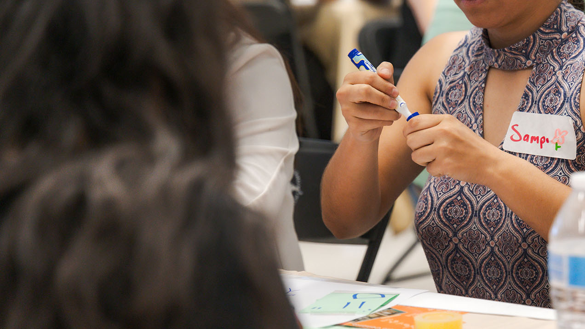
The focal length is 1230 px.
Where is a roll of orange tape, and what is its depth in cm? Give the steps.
Pixel: (438, 324)
Endpoints: (414, 325), (462, 323)
Apparent span = sqrt((462 - 414)^2 + (325 - 323)^2) = 48 px
Physical span ≈ 4.8 cm
Distance = focal length * physical span / apparent span = 1230 * 4.8 / 48 = 123.0 cm
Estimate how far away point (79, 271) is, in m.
0.871
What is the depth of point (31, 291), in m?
0.880
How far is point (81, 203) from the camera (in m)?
0.888
